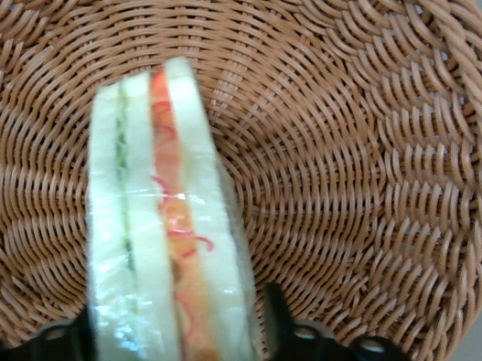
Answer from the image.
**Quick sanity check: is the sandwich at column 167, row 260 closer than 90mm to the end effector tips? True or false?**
true

